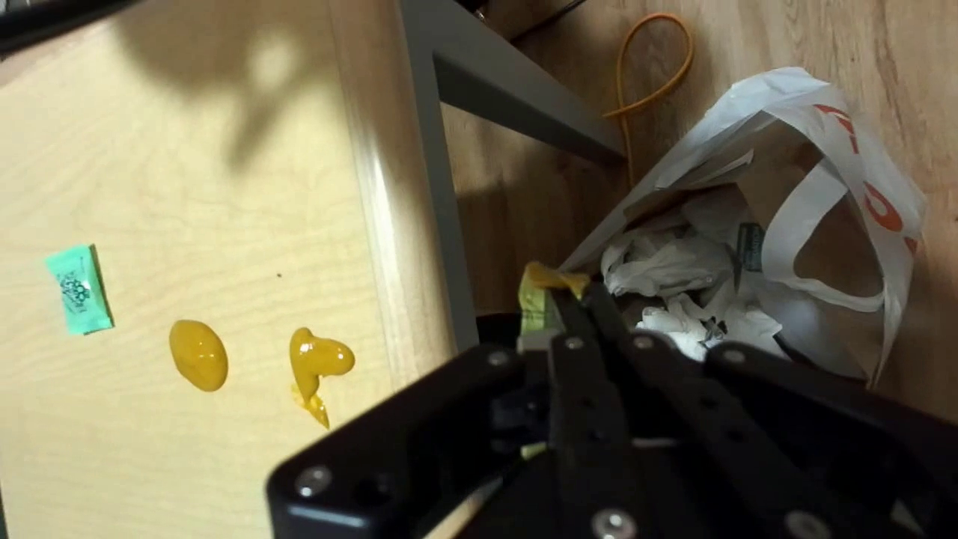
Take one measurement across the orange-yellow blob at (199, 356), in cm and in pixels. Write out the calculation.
Physical span ≈ 4.4 cm
Endpoints: (188, 320), (210, 390)
Span in the image = √((210 − 188)² + (390 − 320)²) = 73 px
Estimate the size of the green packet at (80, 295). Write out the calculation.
Physical span ≈ 5.6 cm
Endpoints: (68, 250), (90, 332)
Span in the image = √((90 − 68)² + (332 − 250)²) = 85 px
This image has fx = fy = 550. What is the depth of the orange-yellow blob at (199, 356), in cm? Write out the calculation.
Depth = focal length × physical span ÷ span in the image = 550 × 4.4 ÷ 73 = 33.2 cm
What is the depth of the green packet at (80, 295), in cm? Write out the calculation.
Depth = focal length × physical span ÷ span in the image = 550 × 5.6 ÷ 85 = 36.2 cm
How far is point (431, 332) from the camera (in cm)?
26.6
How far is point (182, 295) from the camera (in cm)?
33.2
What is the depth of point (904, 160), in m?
0.81
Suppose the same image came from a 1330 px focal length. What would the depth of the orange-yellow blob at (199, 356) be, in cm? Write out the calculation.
Depth = focal length × physical span ÷ span in the image = 1330 × 4.4 ÷ 73 = 80.2 cm
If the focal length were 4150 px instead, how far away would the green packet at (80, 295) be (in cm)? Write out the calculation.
Depth = focal length × physical span ÷ span in the image = 4150 × 5.6 ÷ 85 = 273.4 cm
